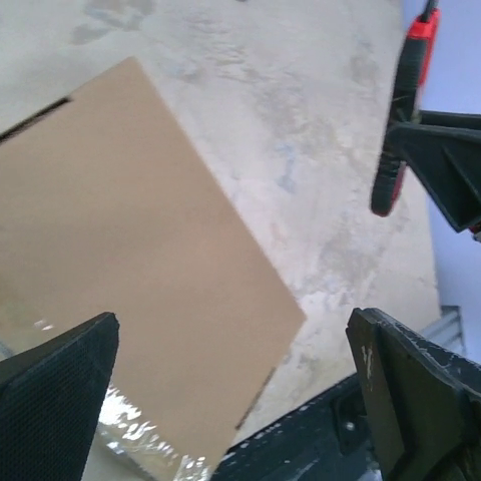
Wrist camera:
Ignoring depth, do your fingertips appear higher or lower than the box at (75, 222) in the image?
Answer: lower
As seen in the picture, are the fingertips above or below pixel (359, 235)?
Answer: below
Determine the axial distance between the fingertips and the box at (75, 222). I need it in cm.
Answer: 10.0cm
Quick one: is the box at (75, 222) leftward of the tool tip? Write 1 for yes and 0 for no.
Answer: 1
